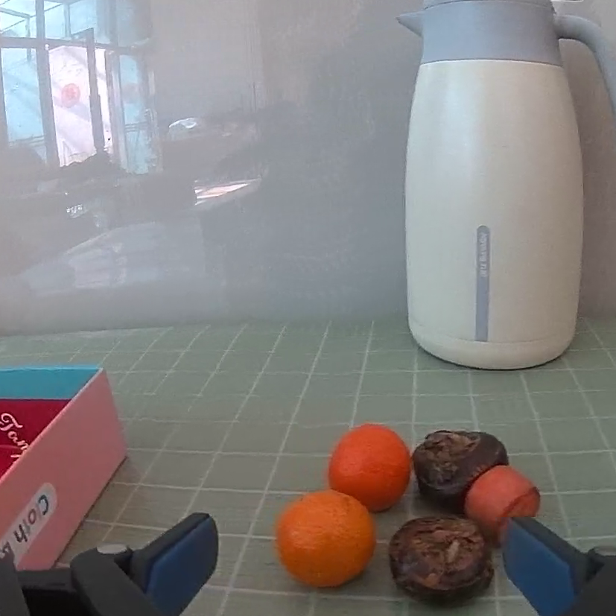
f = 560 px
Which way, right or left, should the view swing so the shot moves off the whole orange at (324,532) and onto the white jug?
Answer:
right
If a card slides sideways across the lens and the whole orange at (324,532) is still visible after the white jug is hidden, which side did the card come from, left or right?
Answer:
right
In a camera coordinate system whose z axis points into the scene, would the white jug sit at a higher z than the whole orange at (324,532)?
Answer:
yes
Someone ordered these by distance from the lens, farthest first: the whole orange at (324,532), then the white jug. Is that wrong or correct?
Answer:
wrong
